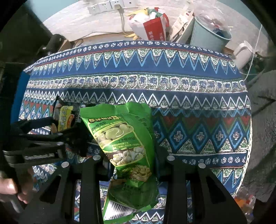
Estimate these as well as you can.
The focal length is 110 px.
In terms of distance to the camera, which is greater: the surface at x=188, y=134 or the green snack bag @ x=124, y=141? the surface at x=188, y=134
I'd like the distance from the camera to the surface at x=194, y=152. around 5.4 inches
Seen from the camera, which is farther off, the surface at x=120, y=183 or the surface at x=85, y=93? the surface at x=85, y=93
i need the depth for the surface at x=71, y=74 around 8.1 inches
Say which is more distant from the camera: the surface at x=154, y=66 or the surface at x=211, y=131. the surface at x=154, y=66
